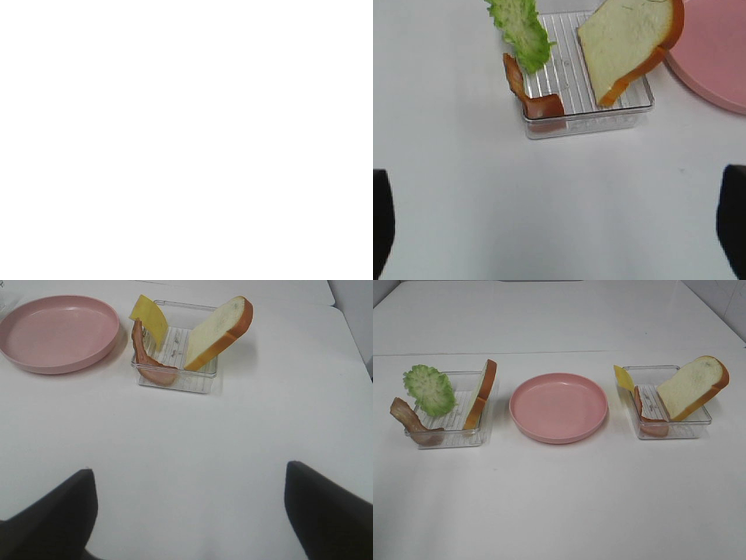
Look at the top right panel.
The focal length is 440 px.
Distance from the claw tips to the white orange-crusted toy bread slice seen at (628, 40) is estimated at 34.8 centimetres.
